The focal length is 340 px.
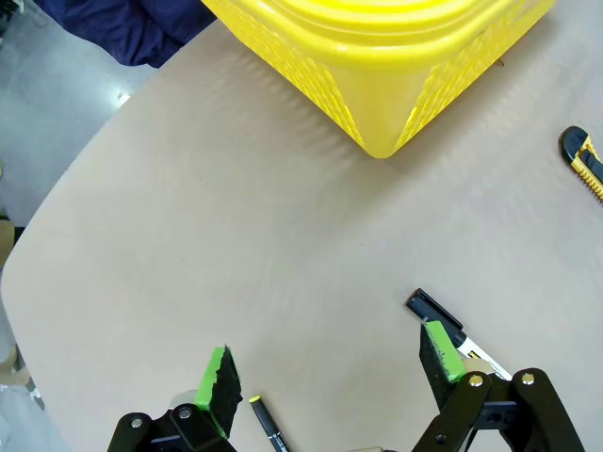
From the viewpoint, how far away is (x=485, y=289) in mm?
230

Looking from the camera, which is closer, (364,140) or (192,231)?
(364,140)

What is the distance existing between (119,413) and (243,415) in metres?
0.14

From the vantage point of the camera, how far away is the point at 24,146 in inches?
62.23

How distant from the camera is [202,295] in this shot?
0.27 metres

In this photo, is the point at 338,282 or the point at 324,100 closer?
the point at 324,100

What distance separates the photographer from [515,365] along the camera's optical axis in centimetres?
21.8

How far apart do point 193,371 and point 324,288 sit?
0.431 feet

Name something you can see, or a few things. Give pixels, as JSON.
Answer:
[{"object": "basket", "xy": [396, 56]}, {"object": "marker", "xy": [443, 314]}]

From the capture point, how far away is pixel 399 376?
0.768ft

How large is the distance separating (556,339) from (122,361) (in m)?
0.38

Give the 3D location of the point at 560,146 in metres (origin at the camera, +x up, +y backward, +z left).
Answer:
(0.083, -0.227, -0.219)

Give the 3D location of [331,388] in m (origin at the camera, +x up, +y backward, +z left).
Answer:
(-0.110, -0.242, -0.019)

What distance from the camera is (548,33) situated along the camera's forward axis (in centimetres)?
23.5

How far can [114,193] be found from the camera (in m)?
0.29

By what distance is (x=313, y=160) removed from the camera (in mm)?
262

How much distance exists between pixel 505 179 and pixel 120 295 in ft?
1.14

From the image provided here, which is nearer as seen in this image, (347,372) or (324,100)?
(324,100)
